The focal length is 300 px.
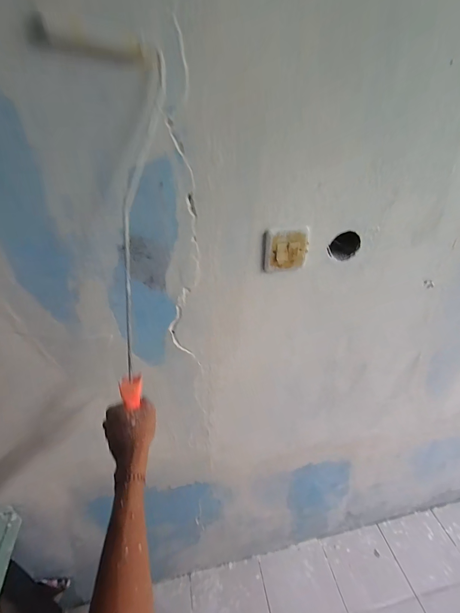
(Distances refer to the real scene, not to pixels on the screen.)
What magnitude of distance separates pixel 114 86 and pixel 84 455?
0.755 m

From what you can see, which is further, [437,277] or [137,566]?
[437,277]

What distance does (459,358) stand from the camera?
3.153 ft

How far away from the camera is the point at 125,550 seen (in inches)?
13.61

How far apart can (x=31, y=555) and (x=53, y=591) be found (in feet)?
0.538

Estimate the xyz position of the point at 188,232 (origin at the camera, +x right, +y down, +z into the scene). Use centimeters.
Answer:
(-7.1, -12.5, 50.7)

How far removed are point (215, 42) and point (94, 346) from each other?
0.522 m

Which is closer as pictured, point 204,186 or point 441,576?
point 204,186

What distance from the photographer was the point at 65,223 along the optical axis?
0.460m

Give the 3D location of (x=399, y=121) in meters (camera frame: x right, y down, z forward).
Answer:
(0.270, -0.296, 0.478)

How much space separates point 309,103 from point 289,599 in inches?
64.58

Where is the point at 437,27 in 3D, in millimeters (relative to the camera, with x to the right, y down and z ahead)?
(288, -387, 416)

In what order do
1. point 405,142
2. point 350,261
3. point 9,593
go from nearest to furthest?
point 405,142
point 350,261
point 9,593

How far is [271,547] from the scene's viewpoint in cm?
131.3

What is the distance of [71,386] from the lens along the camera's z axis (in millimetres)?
623

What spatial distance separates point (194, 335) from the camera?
24.46 inches

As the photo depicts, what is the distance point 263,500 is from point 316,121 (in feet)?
3.818

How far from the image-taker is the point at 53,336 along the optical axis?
0.556m

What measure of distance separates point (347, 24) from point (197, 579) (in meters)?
1.735

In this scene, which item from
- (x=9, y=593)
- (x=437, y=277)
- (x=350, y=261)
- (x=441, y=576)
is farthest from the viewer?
(x=441, y=576)

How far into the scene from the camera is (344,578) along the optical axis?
1.231 meters

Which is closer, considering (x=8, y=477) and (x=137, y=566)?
(x=137, y=566)

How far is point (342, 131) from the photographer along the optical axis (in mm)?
474
